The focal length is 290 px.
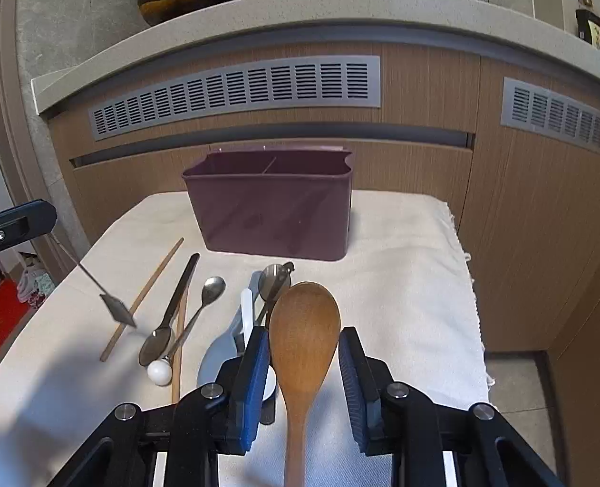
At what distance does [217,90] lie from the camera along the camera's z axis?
41.7 cm

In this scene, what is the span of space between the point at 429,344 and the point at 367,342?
0.170 ft

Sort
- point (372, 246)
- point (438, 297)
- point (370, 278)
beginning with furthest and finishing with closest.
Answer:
1. point (372, 246)
2. point (370, 278)
3. point (438, 297)

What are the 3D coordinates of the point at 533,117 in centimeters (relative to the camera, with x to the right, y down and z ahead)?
(35.9, -20.3, 31.5)

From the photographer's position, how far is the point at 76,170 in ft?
1.877

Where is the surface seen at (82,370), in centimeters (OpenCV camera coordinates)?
(-21.8, 12.3, 21.0)

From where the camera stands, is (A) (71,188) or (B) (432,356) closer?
(B) (432,356)

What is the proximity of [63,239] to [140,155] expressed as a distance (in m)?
0.376

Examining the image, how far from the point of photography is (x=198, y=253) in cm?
35.0

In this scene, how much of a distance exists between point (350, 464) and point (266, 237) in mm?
241

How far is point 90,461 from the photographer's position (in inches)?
1.65

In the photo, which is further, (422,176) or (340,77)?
(422,176)

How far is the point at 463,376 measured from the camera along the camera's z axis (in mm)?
186

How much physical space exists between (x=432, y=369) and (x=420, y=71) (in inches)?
14.87

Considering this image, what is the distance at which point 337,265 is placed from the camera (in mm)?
318

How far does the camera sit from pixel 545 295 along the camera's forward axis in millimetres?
480

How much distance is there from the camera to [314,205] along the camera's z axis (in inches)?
11.23

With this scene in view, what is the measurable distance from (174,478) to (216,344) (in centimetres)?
19.0

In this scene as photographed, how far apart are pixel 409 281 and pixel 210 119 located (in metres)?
0.398

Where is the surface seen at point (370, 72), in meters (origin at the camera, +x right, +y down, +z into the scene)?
(0.098, -0.244, 0.357)

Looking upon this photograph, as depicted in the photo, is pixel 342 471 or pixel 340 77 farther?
pixel 340 77

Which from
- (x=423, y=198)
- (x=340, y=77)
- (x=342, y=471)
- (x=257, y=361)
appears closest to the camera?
(x=257, y=361)

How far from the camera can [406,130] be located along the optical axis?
40.2cm
